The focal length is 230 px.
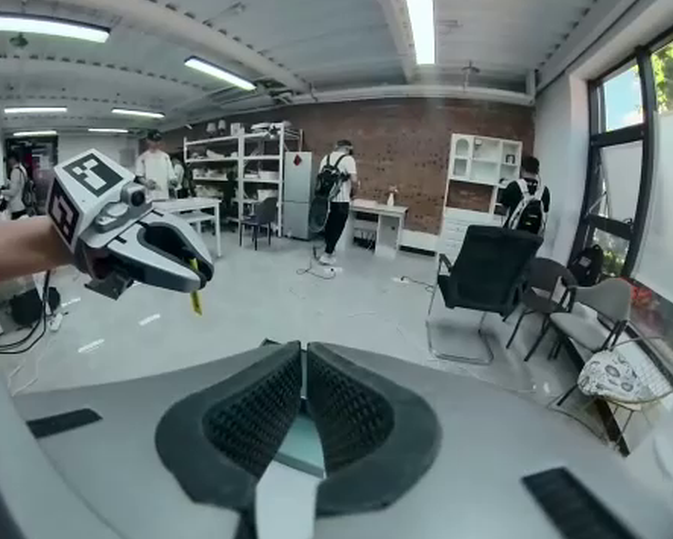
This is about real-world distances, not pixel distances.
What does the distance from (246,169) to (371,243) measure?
328.7 cm

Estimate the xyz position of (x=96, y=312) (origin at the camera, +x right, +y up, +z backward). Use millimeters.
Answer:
(-2487, -580, -1684)

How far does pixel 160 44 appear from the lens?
180.0 centimetres

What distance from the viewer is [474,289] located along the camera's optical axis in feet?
5.31

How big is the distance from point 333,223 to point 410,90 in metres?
2.70

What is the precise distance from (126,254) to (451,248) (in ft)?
13.05

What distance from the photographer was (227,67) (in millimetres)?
2856

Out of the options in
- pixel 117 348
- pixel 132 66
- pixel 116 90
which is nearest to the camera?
pixel 117 348

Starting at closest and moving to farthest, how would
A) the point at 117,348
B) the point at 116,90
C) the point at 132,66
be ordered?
the point at 117,348 → the point at 132,66 → the point at 116,90

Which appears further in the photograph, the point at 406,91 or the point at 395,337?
the point at 406,91

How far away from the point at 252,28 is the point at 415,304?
4.13 m

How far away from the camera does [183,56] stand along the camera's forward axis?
7.494 ft

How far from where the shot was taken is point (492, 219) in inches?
140.29

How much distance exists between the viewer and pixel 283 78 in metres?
3.24

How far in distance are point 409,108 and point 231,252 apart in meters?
4.21

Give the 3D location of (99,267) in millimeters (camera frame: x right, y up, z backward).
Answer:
(-240, -9, -164)

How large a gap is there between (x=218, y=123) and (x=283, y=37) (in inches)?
125.66

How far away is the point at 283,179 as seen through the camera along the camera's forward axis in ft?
14.20

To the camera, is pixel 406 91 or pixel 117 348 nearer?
pixel 117 348

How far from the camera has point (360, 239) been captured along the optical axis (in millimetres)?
4708

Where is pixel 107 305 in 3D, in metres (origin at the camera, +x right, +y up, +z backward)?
(-2.482, -0.524, -1.826)

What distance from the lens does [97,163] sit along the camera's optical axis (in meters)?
0.14
